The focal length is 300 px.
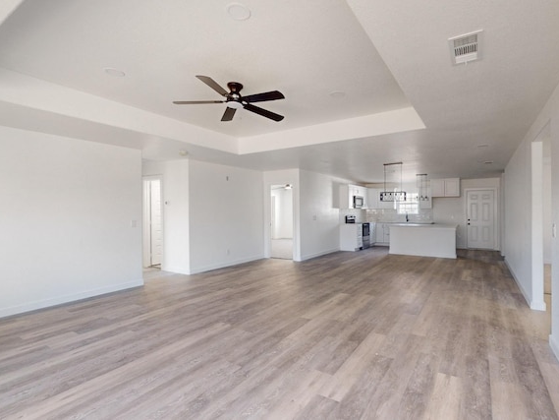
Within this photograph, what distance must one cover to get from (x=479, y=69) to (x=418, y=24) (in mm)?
905

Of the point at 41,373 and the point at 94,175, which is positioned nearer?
the point at 41,373

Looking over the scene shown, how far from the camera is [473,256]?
26.7ft

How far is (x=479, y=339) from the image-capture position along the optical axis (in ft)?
9.61

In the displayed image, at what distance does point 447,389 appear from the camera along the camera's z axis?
214 cm

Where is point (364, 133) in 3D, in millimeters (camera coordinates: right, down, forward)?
(1236, -1105, 4271)

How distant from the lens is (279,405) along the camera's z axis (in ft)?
6.58

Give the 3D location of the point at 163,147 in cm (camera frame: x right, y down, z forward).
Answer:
(-190, -103, 497)

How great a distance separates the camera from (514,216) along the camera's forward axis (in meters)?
5.30

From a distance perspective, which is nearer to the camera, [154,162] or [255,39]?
[255,39]

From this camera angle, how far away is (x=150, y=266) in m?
7.22

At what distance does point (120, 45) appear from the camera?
2.54 metres

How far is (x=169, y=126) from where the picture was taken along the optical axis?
441cm

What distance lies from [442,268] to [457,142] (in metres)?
3.20

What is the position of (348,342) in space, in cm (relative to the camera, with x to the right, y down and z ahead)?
(68, 131, 293)

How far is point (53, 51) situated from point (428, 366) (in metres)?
4.18

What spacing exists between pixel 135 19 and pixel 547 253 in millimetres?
9321

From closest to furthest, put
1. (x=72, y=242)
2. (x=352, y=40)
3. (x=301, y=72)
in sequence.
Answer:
(x=352, y=40) < (x=301, y=72) < (x=72, y=242)

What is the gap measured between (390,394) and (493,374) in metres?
0.93

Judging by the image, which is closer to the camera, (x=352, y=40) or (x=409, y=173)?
(x=352, y=40)

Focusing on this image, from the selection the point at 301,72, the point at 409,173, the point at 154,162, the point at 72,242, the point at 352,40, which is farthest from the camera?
the point at 409,173

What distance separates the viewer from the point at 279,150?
522cm

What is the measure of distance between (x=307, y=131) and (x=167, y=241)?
384 cm
